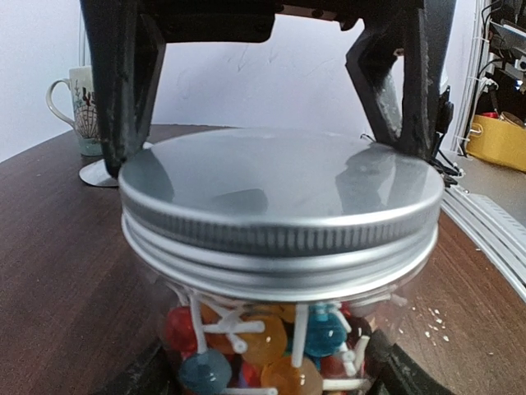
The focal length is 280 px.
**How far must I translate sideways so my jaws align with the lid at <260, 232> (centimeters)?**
left: 0.2

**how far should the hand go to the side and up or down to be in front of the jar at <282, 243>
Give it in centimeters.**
right: 0.1, then up: 6.7

